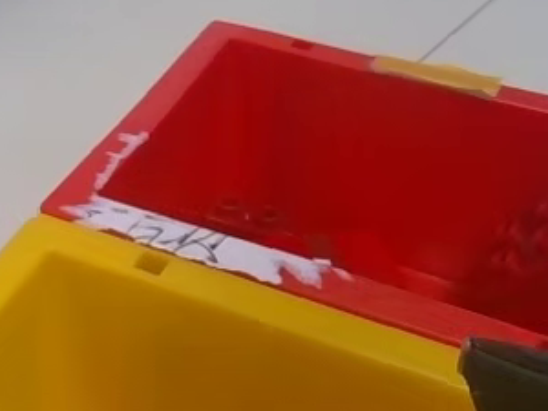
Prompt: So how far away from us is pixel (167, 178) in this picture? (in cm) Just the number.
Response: 21.4

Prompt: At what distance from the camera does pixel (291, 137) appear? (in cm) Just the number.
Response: 25.7

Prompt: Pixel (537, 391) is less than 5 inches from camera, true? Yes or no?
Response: yes

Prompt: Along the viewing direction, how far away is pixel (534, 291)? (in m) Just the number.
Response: 0.225

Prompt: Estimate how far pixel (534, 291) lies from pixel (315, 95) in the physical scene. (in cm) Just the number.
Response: 9.1

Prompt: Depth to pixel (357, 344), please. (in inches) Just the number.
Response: 5.7

